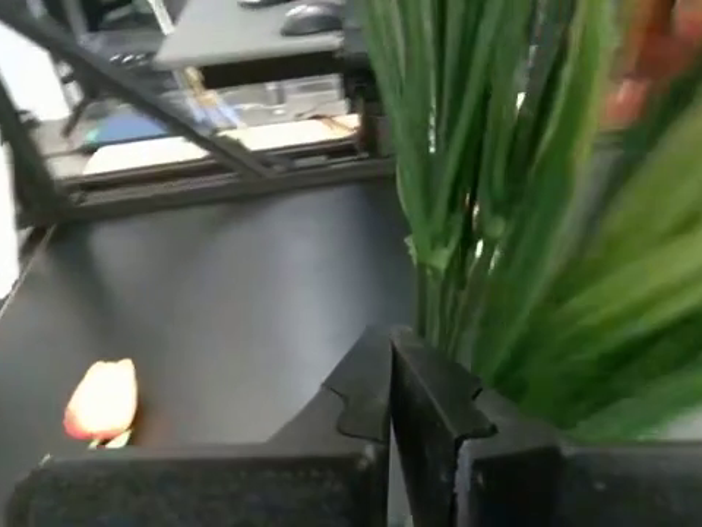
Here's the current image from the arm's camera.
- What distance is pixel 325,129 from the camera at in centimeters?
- 60.3 centimetres
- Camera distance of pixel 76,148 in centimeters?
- 262.1 centimetres
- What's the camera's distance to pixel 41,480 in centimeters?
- 3.4 centimetres
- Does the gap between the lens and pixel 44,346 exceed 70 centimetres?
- no
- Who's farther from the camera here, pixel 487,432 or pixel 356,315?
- pixel 356,315
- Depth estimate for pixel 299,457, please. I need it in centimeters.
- 3.4 centimetres
